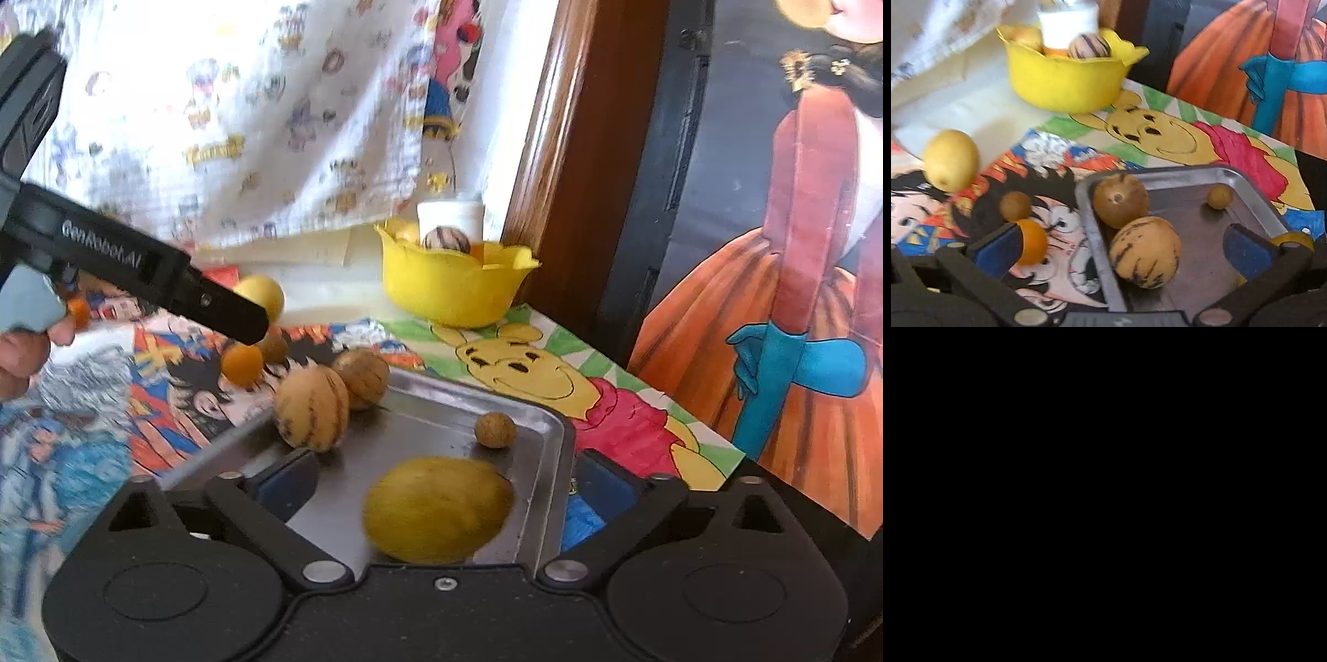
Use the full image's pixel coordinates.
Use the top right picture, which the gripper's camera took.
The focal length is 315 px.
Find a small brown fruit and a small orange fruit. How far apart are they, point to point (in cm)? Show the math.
Small brown fruit: at (1219, 197), depth ≈ 31.4 cm
Small orange fruit: at (1031, 241), depth ≈ 21.4 cm
Gap in the image plane ≈ 16.7 cm
Depth gap = 31.4 - 21.4 = 10.0 cm
Straight-line distance = √(gap in the image plane² + depth gap²) = √(16.7² + 10.0²) = 19.5 cm
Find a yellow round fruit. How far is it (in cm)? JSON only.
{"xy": [951, 165], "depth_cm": 24.1}
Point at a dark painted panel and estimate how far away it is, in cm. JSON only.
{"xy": [1311, 4], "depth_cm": 59.7}
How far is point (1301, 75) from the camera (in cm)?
68.3
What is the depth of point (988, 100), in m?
0.428
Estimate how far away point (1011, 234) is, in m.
0.128
